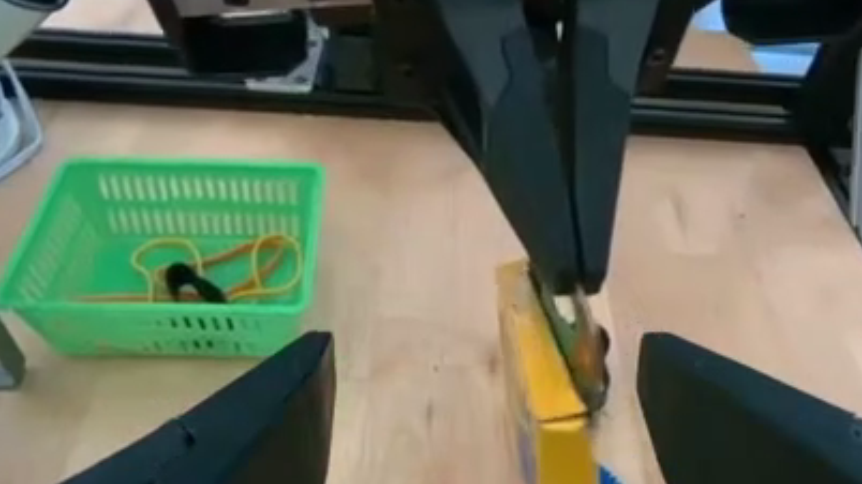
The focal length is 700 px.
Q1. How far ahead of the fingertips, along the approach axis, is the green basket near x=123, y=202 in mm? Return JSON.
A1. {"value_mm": 306}

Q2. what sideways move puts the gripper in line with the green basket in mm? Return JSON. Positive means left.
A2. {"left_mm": 196}

